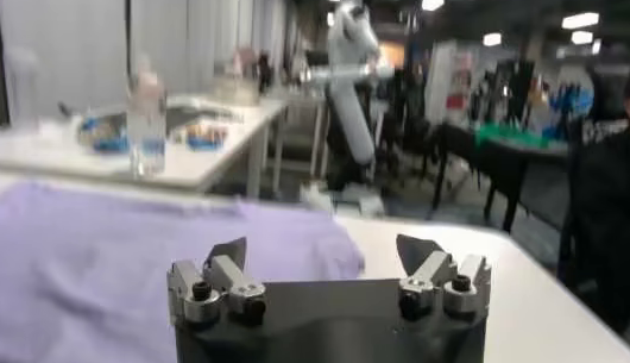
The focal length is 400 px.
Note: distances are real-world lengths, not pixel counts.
Q: I'd like to know the distance between the spot at pixel [523, 26] and the spot at pixel [440, 27]. Roughly is fine.
A: Around 4 ft.
Q: Tell me the distance from the camera to the spot at pixel [440, 27]. Roughly is fine.
A: The spot at pixel [440, 27] sits about 17 ft away.
Q: I need to know if the spot at pixel [527, 33] is closer than 30 ft to the camera. Reply YES or NO.
A: YES
Q: What's the range from the camera to the spot at pixel [523, 26]? Roughly is fine.
A: About 17 ft from the camera.
Q: How far is the spot at pixel [467, 25] from where the picture was taken? Roughly is fine.
A: Its depth is about 17 ft.
